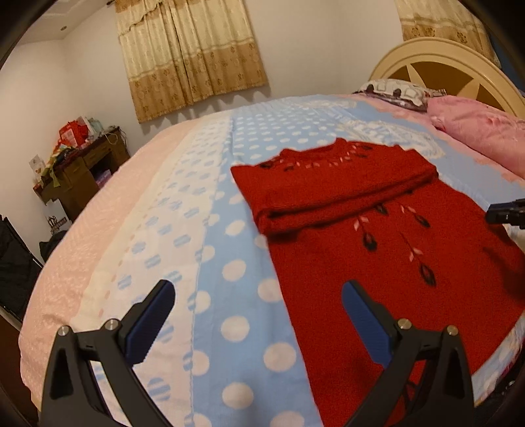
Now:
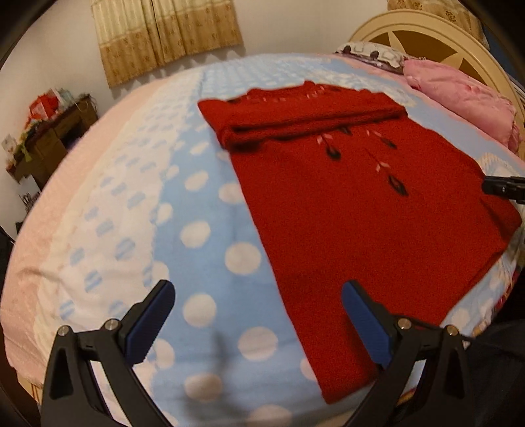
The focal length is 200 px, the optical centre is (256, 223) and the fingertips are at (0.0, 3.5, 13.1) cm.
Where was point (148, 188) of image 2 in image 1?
[184, 268]
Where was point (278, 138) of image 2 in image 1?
[316, 225]
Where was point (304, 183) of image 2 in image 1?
[341, 281]
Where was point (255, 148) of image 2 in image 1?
[293, 237]
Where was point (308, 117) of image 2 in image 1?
[344, 196]
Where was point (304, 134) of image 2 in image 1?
[341, 218]
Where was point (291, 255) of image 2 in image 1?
[323, 355]
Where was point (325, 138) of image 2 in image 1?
[361, 222]
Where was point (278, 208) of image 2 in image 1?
[314, 310]
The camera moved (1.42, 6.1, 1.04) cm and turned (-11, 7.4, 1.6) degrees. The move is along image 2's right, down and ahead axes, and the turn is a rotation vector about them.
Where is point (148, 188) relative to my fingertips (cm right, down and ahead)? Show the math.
Match in image 1: (184, 268)
Lens distortion: too large to triangulate
Depth ~ 23.2 cm
Right of the camera ~ -14.1 cm
Down from the camera ~ -4.6 cm
From the fingertips = (right, down, depth) - fingertips = (-14.1, -4.6, 23.2) - (0.0, 3.5, 13.1) = (-14.1, -8.1, 10.1) cm
Would closing now pinch that exact spot? no
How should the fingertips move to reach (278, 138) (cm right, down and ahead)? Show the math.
Match in image 1: (316, 225)
Lens distortion: too large to triangulate
Depth ~ 24.1 cm
Right of the camera ~ 2.8 cm
Down from the camera ~ -10.9 cm
From the fingertips = (right, down, depth) - fingertips = (2.8, -10.9, 24.1) - (0.0, 3.5, 13.1) = (2.8, -14.4, 11.0) cm
Would closing now pinch that exact spot? no
